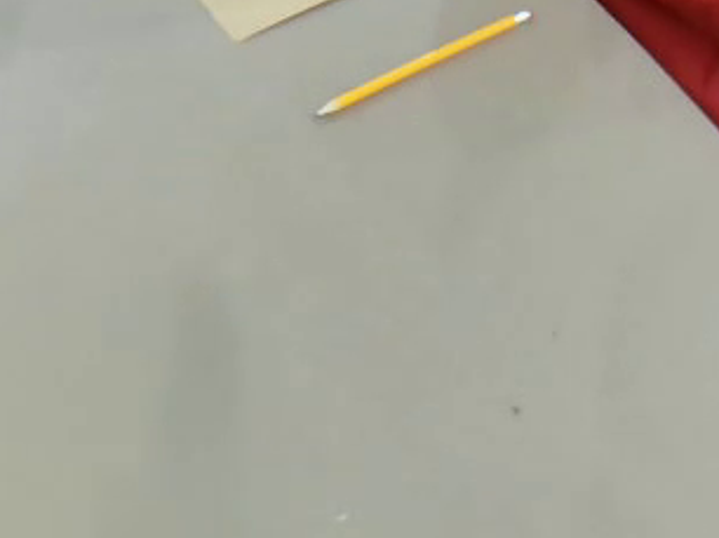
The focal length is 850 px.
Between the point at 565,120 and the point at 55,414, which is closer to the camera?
the point at 55,414

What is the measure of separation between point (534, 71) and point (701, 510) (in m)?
0.306

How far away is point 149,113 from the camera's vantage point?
527mm

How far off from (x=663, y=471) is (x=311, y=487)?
19.8 centimetres

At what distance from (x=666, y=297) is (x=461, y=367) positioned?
0.141 metres

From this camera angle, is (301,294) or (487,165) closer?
(301,294)

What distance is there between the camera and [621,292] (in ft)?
1.639

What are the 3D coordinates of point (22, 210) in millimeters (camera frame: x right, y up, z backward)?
(-202, 40, -490)

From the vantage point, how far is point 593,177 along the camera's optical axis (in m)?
0.536

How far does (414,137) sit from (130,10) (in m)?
0.218

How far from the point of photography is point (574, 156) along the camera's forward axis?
1.776 feet

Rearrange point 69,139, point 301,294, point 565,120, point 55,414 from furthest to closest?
point 565,120
point 69,139
point 301,294
point 55,414

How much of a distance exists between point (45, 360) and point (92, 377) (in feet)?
0.097

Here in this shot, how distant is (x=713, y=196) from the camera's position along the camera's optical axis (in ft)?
1.775

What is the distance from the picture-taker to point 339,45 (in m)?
0.564

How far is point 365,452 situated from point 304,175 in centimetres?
17.3

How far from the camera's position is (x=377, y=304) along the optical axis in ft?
1.576

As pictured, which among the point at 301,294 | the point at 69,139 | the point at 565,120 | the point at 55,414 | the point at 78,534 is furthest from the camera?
the point at 565,120

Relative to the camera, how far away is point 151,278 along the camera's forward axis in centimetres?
47.6

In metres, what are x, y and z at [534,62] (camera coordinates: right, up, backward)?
(0.120, 0.145, -0.574)

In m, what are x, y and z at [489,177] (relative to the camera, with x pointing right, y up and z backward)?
(0.080, 0.058, -0.527)

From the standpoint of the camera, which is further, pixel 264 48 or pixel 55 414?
pixel 264 48

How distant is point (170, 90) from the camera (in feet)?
1.761
